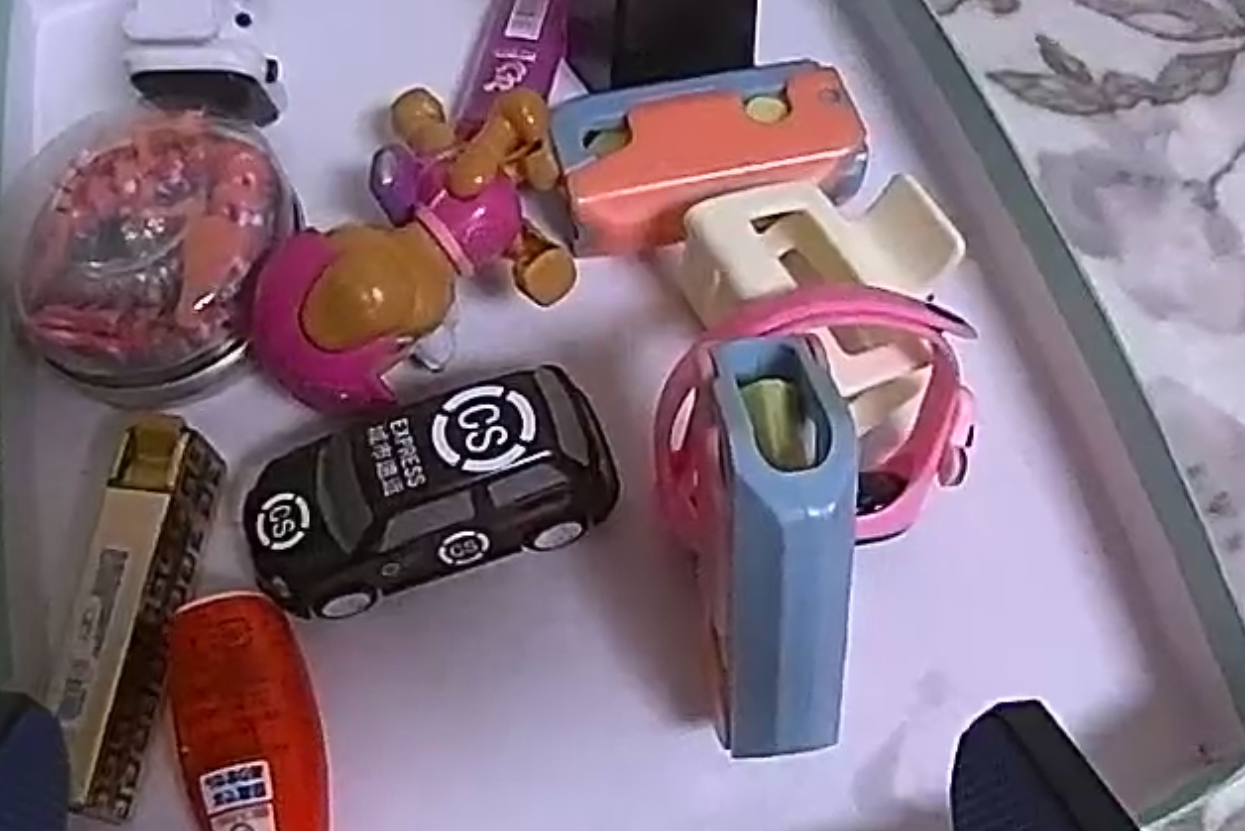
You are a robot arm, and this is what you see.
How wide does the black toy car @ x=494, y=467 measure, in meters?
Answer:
Looks like 0.034 m.
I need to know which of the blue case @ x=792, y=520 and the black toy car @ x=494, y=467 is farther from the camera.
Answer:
The black toy car sits farther back.
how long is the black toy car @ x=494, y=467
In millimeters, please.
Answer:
Somewhere around 72 mm.
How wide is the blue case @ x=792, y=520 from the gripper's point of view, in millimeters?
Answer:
About 19 mm, judging by the image.
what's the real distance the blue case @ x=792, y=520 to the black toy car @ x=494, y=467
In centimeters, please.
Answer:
Looks like 6.8 cm.
